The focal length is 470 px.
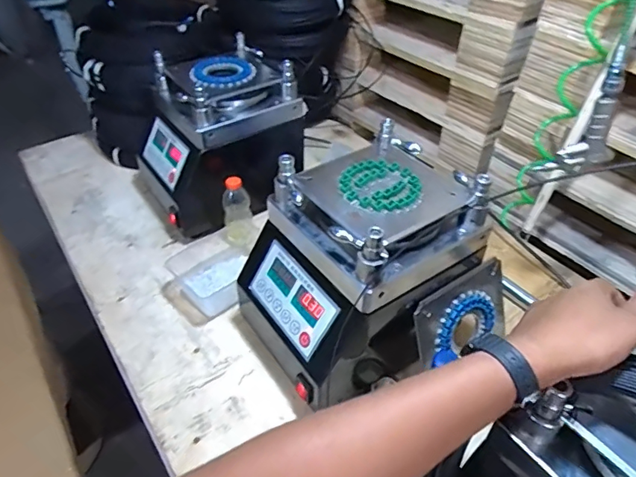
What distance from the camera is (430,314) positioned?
24.33 inches

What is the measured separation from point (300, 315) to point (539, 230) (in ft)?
2.126

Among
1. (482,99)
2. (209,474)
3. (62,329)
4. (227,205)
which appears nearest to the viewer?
(209,474)

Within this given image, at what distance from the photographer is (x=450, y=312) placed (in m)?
0.645

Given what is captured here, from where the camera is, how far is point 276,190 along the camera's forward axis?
634mm

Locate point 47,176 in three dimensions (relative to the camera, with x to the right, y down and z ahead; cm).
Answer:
(-65.6, -15.1, 111.9)

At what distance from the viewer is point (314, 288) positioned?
608 millimetres

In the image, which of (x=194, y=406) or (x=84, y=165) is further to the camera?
(x=84, y=165)

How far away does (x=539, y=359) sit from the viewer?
337 millimetres

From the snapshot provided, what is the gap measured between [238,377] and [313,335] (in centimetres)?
17.8

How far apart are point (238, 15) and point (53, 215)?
0.624m

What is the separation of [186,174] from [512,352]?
67.3 cm

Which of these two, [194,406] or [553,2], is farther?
[553,2]

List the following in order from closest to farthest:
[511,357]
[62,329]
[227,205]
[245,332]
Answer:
[511,357]
[245,332]
[227,205]
[62,329]

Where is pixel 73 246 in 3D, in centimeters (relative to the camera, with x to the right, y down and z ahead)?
(-48.7, 1.5, 92.1)

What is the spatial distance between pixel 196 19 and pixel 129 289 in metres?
0.717

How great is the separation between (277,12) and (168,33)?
292 millimetres

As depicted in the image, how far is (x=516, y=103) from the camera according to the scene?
0.973 m

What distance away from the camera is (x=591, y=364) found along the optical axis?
33.7 centimetres

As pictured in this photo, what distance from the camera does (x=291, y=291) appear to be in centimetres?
63.2

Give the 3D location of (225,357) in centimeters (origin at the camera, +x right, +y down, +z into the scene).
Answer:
(-14.5, 18.6, 72.8)

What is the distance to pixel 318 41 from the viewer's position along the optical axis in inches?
44.88
